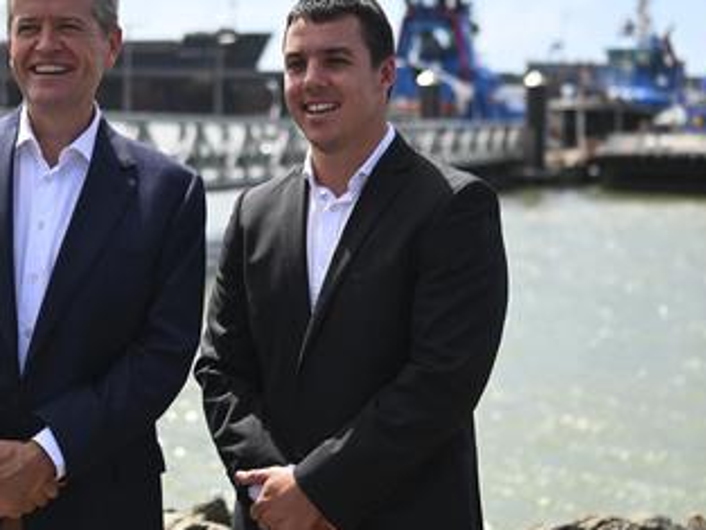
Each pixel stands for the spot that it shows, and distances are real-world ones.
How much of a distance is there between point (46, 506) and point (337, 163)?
30.9 inches

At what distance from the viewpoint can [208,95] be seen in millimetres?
73088

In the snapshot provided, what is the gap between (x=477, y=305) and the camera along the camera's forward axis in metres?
2.61

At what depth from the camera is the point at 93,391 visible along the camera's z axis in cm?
265

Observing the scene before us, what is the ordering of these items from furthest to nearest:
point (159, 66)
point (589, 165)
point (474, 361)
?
point (159, 66), point (589, 165), point (474, 361)

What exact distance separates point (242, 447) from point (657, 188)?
40.7 meters

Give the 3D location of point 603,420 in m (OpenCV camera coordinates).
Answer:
(1.74, 1.08, 10.87)

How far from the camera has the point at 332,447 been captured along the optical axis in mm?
2577

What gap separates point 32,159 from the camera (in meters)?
2.81

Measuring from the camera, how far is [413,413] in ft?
8.38

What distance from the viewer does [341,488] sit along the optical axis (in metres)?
2.56

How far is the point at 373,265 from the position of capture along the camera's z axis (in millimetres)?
2650

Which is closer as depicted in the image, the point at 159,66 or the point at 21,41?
the point at 21,41

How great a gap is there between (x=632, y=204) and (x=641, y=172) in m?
4.72

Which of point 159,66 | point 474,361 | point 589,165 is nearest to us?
point 474,361

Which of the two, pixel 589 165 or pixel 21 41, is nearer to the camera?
pixel 21 41

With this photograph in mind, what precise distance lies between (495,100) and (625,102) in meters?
9.68

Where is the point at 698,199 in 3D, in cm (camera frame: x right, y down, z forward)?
(886, -168, 4040)

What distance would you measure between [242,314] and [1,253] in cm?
46

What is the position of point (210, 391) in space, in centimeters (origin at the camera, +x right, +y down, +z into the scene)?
(-26, 23, 284)

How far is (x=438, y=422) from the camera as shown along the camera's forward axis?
258 centimetres

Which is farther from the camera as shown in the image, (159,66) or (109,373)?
(159,66)

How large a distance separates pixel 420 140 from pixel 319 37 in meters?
35.3
